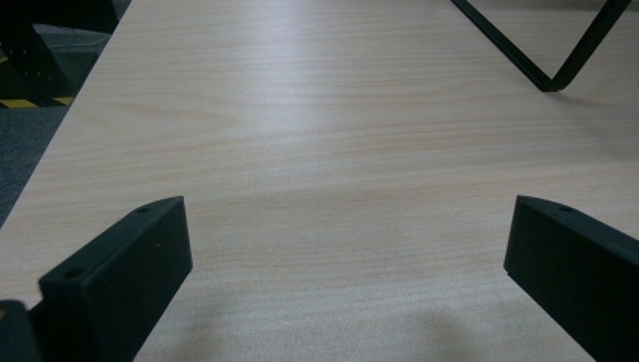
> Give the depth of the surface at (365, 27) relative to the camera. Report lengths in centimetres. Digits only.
27.1
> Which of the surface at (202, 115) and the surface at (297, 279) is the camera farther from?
surface at (202, 115)
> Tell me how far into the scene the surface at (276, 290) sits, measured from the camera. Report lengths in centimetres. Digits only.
12.1
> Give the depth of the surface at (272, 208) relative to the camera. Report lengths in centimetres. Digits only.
14.5
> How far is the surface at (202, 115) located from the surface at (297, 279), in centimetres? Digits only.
11.2
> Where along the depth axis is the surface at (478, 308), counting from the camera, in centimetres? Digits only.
12.1
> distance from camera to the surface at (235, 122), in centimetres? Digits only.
18.2
